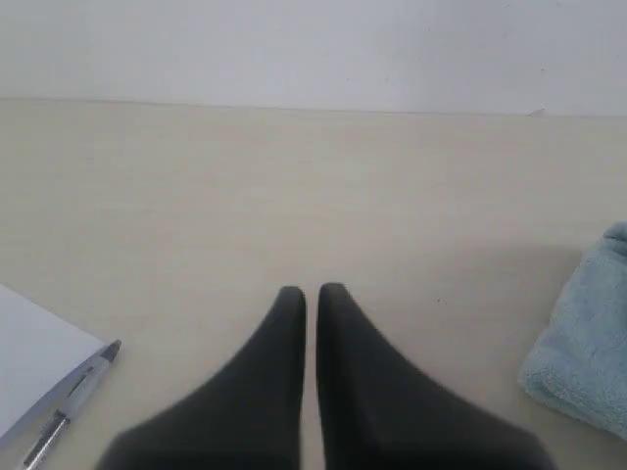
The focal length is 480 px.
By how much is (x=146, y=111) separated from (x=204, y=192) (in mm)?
218

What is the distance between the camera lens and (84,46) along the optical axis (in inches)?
23.56

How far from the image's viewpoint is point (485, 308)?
365mm

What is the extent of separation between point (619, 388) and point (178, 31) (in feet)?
1.84

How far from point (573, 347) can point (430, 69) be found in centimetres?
42.6

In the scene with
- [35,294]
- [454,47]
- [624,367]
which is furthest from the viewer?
[454,47]

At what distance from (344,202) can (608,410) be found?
0.27m

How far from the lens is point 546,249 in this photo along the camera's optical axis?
429 mm

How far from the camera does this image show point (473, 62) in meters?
0.64

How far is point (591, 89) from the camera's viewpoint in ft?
2.19

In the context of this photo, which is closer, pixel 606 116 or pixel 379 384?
pixel 379 384

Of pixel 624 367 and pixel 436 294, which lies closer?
pixel 624 367

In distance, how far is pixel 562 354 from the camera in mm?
309

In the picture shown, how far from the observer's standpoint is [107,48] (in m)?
0.60

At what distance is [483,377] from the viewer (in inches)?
12.40

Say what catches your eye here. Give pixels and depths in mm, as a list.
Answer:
- pen (73, 396): 289 mm

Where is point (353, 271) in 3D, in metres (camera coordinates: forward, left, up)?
(0.391, -0.034, -0.047)

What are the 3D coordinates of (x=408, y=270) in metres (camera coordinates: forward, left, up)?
(0.396, -0.079, -0.047)
